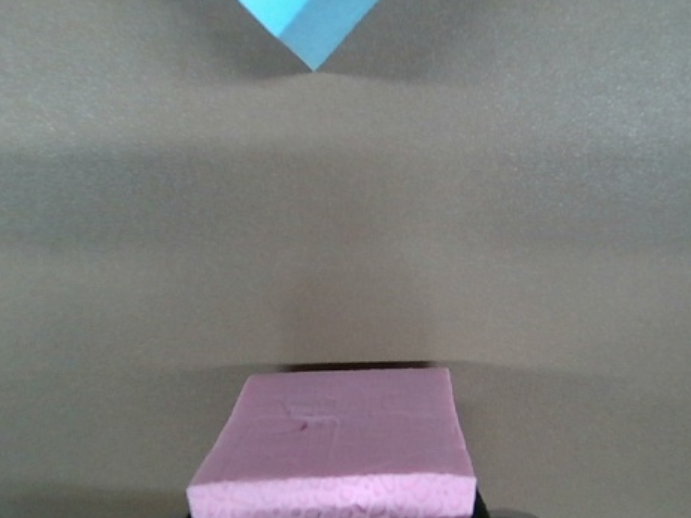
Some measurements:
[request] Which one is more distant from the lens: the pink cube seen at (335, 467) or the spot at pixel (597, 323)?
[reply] The spot at pixel (597, 323), I'd say.
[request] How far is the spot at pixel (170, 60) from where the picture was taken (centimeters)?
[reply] Maybe 17.1 cm.
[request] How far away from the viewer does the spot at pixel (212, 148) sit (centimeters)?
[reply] I'd say 17.5 cm.
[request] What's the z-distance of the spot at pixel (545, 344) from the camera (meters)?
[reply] Estimated at 0.178 m.
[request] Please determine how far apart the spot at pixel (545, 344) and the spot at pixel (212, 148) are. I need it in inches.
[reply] Around 4.7 in, point to point.
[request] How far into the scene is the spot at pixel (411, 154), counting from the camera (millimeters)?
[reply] It's 171 mm away.
